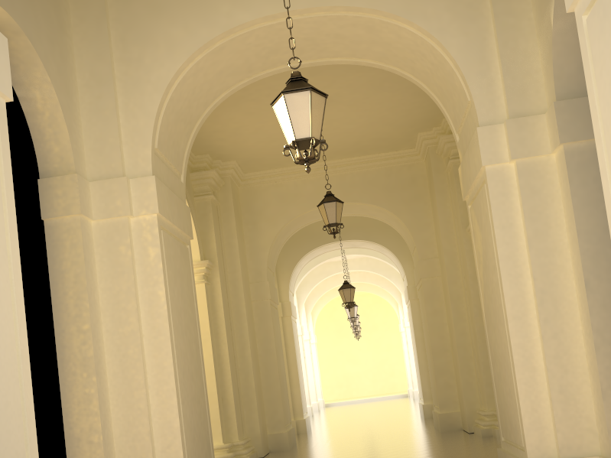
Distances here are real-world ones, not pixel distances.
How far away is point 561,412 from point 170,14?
6068 millimetres

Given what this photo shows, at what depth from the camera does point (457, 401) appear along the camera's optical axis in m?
14.9

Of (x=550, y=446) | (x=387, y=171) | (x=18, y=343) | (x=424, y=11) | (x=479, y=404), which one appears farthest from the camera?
(x=387, y=171)

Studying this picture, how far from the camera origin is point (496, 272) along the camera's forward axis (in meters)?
7.24

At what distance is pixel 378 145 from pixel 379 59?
6.68m

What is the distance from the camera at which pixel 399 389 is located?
4074 centimetres

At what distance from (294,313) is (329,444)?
637 cm

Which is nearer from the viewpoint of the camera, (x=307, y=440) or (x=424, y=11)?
(x=424, y=11)

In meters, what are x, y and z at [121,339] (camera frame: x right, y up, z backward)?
(-1.98, -1.18, -7.16)

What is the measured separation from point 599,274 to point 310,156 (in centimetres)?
313

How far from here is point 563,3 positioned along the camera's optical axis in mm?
6791

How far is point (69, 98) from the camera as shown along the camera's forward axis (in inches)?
296

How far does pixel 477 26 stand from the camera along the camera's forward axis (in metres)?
7.63

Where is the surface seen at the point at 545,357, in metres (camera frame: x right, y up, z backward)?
(2.46, -1.31, -6.71)

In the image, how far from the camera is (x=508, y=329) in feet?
22.8

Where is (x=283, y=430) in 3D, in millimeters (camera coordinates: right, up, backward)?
(-522, -4672, -15097)

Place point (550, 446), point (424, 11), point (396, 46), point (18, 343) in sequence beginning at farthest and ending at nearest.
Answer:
point (396, 46), point (424, 11), point (550, 446), point (18, 343)

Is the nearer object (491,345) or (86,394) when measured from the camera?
(86,394)

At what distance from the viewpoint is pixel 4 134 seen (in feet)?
14.5

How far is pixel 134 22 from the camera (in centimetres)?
802

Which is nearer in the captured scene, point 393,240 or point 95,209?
point 95,209

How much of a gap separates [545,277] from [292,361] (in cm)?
1374

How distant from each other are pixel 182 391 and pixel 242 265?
26.4 feet
